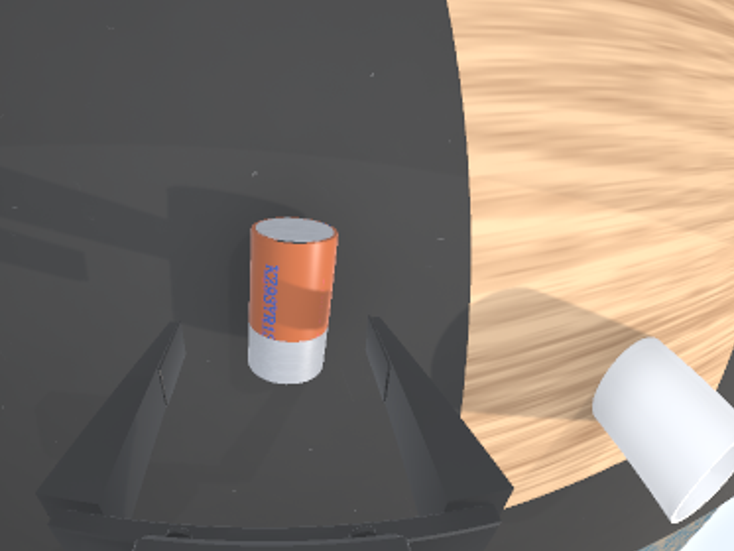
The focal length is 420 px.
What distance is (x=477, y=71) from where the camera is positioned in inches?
6.32

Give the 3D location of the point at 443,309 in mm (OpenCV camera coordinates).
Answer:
(38, 17, 204)

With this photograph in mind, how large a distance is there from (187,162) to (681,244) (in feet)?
0.98

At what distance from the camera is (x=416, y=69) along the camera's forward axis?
0.511ft

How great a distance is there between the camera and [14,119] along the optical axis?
12.2 centimetres

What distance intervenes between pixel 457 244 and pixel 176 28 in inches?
5.98

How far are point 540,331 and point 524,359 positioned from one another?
19 mm

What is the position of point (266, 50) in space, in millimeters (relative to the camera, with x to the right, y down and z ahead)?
(-35, -87, 140)

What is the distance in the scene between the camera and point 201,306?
176 millimetres

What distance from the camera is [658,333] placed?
0.838 feet

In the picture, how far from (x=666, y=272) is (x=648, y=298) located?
0.02 metres

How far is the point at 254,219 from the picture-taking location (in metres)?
0.17

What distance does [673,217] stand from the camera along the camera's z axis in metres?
0.22

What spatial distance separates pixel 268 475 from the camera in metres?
0.23
